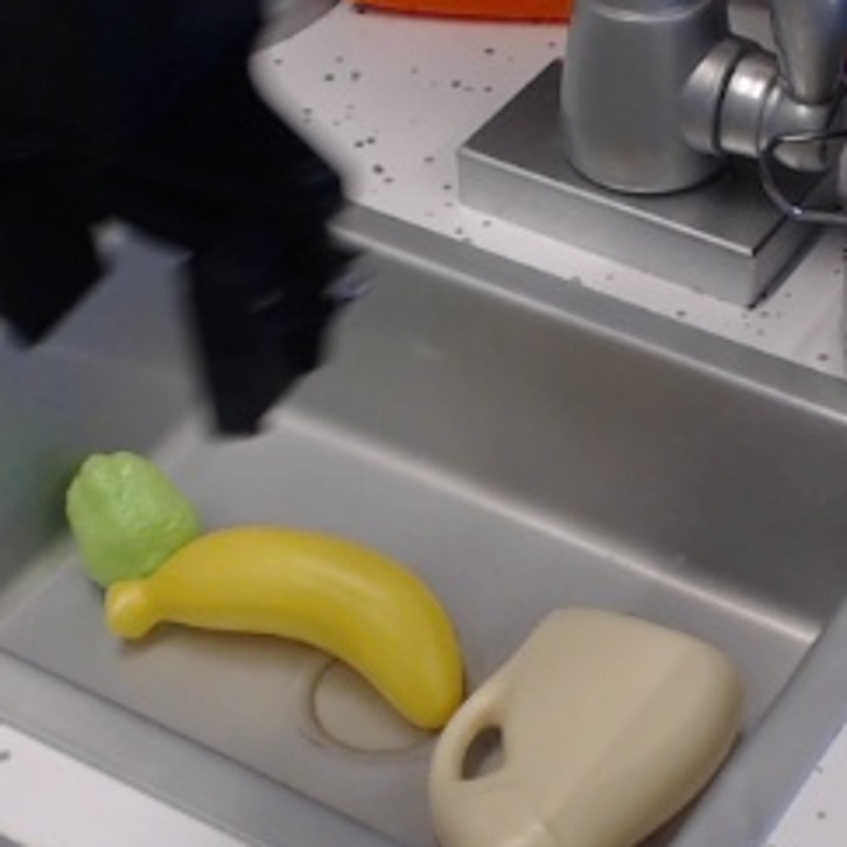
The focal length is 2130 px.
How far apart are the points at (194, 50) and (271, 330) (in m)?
0.05
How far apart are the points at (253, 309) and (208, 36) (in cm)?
4.8
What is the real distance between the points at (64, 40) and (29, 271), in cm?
9.2
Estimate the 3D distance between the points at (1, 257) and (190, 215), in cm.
6.3
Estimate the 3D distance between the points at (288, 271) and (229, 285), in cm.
1.1
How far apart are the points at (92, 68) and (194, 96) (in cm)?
2.2
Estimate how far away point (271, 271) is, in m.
0.37
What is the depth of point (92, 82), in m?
0.35
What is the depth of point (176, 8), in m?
0.36
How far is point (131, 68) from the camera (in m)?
0.35
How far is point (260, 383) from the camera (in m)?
0.39
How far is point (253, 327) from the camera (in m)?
0.37
